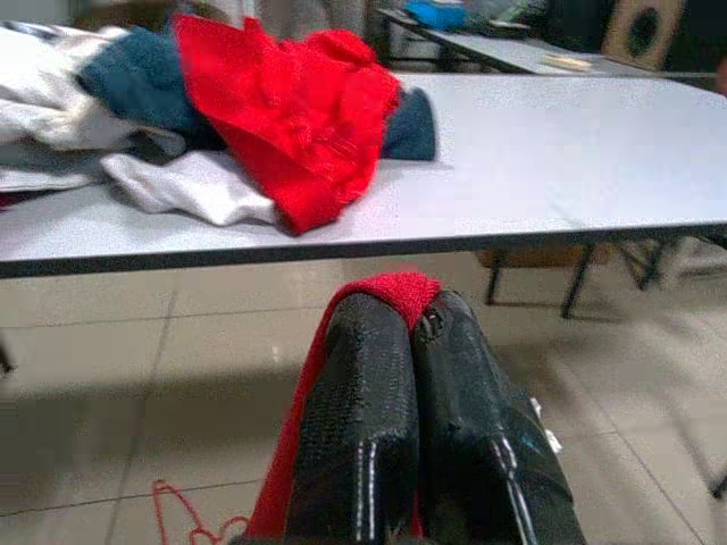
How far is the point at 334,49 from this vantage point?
0.58 metres

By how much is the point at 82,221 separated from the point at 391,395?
404 mm

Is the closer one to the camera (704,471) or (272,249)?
(272,249)

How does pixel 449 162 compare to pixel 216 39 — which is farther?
pixel 449 162

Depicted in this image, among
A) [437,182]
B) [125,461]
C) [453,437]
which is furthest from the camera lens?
[125,461]

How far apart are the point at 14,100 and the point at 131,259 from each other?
0.17 m

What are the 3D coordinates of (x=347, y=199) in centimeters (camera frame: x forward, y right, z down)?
(41.8, -1.7, -6.5)

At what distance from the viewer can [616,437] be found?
3.497ft

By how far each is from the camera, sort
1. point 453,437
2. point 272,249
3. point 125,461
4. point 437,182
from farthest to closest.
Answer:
point 125,461 → point 437,182 → point 272,249 → point 453,437

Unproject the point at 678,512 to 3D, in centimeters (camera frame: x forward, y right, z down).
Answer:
(93.0, 63.7, 49.3)

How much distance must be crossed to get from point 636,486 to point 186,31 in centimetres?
114.3

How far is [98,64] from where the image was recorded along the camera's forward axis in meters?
0.36

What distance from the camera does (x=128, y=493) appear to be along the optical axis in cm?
90.2

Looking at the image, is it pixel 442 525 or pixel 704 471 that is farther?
pixel 704 471

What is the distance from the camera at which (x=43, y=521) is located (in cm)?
85.9

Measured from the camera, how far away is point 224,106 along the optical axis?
404 millimetres

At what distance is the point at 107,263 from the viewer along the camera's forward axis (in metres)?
0.35

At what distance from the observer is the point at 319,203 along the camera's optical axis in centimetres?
37.5

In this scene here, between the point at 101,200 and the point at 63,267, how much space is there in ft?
0.32

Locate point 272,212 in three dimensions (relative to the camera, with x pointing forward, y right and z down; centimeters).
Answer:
(39.2, -8.0, -5.0)

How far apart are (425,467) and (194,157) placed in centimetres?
43.8

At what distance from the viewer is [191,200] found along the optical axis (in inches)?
15.65

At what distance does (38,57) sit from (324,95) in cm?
26.2
